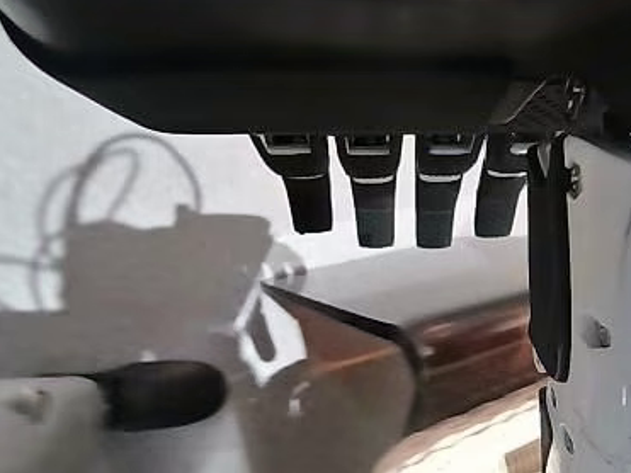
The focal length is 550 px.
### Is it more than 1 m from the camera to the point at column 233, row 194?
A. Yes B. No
B

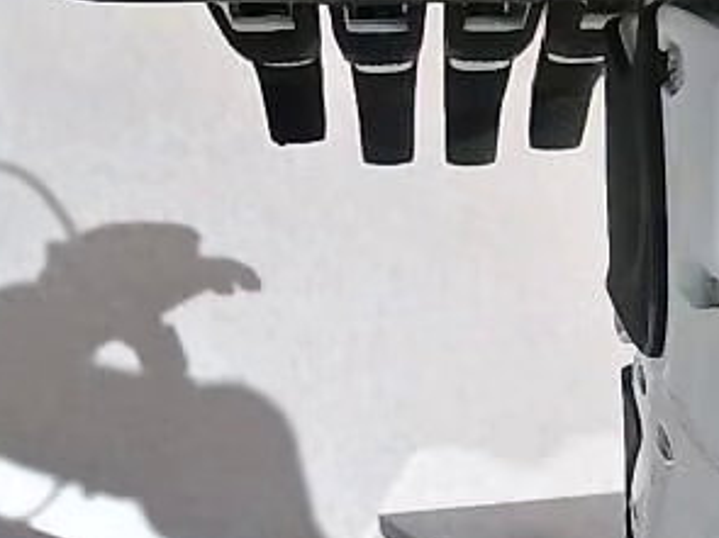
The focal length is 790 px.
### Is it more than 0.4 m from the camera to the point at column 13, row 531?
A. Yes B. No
A

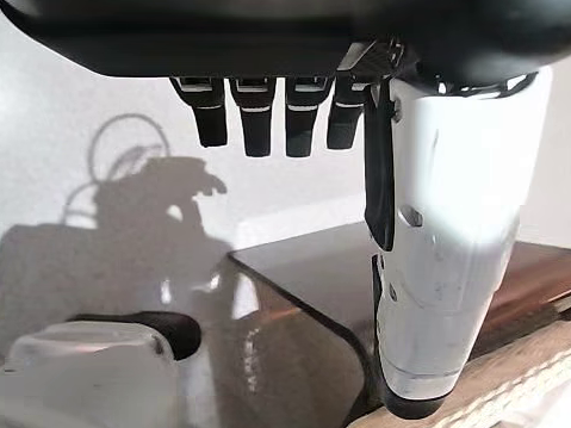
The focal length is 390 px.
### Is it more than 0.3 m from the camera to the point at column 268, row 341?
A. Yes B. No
A

